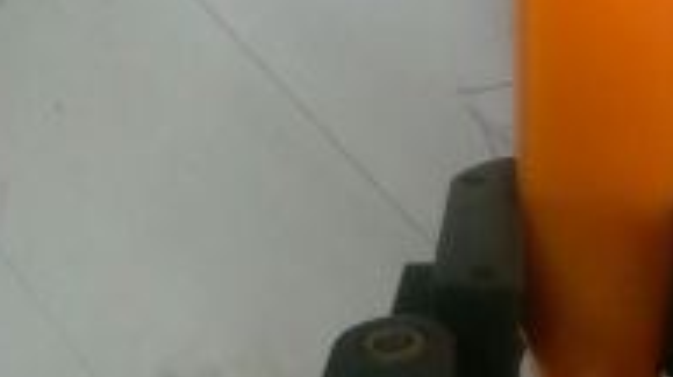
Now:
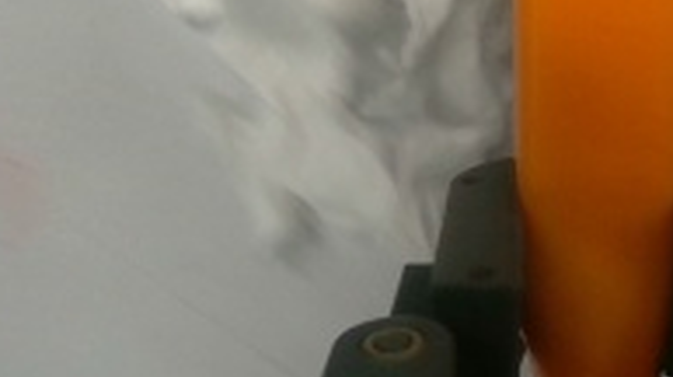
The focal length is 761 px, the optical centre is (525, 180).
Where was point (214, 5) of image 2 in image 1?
out of view
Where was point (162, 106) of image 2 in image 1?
out of view
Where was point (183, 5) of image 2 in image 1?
out of view
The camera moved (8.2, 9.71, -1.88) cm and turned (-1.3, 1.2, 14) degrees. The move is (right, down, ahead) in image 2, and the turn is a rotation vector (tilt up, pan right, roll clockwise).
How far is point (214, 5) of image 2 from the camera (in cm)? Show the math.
In image 1: out of view, so can't triangulate
Depth ≈ 18.7 cm
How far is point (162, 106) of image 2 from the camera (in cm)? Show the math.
In image 1: out of view, so can't triangulate
Depth ≈ 19.3 cm
